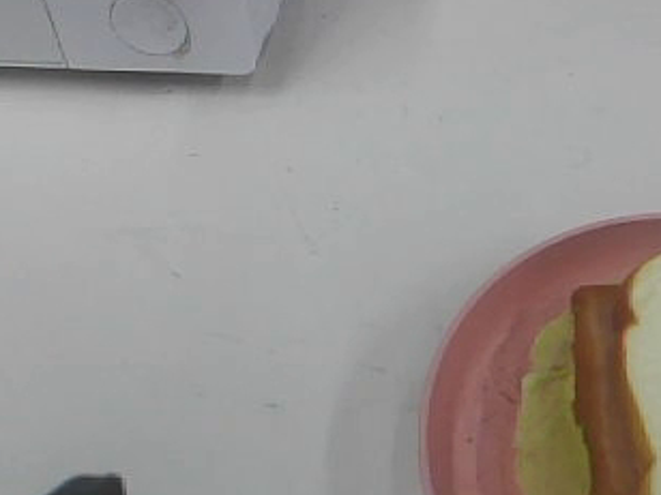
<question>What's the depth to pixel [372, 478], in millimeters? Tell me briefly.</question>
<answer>In this image, the depth of pixel [372, 478] is roughly 387 millimeters.</answer>
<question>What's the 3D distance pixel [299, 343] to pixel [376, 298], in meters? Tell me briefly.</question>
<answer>Straight-line distance, pixel [299, 343] to pixel [376, 298]: 0.038 meters.</answer>
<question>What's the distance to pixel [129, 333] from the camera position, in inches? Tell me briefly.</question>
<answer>Pixel [129, 333] sits 17.5 inches from the camera.</answer>
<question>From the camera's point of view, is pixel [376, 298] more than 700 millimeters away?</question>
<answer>No</answer>
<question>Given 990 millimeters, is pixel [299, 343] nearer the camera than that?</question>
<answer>Yes</answer>
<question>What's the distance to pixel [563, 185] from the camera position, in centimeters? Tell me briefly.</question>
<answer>The range from the camera to pixel [563, 185] is 48.1 centimeters.</answer>
